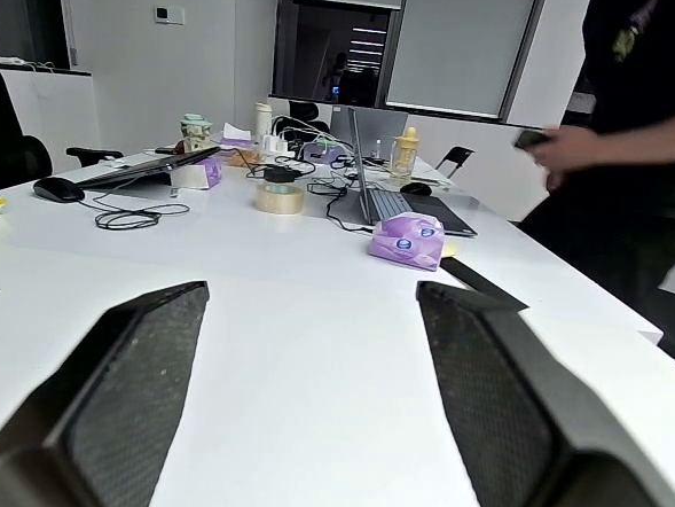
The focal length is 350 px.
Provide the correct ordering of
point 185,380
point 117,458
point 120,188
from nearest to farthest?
point 117,458 < point 185,380 < point 120,188

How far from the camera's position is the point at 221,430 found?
256mm

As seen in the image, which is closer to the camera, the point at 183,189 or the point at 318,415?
the point at 318,415

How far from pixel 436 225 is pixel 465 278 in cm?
9.7

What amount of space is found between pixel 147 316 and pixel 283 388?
259 millimetres

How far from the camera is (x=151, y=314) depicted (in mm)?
69

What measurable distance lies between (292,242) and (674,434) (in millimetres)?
526

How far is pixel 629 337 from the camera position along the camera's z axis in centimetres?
46.6

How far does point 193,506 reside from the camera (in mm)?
205

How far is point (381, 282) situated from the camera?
517mm

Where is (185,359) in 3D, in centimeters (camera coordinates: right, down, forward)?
(-3.8, 2.6, 8.4)

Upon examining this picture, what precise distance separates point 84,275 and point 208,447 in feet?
1.033

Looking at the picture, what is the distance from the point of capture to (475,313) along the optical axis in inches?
2.82

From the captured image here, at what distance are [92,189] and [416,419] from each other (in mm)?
794

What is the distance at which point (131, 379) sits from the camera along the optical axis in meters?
0.061

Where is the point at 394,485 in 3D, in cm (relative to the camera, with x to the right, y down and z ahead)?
(4.0, 16.2, 23.7)

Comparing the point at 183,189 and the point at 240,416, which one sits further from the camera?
the point at 183,189

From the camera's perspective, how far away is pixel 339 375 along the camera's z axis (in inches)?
12.94

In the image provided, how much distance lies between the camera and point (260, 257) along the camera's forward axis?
54.4 cm

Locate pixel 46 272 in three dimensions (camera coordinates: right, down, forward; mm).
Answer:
(-366, 24, 421)

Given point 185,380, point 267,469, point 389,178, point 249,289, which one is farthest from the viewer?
point 389,178

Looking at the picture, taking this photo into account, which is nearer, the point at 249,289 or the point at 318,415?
the point at 318,415

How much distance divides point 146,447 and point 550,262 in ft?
2.542
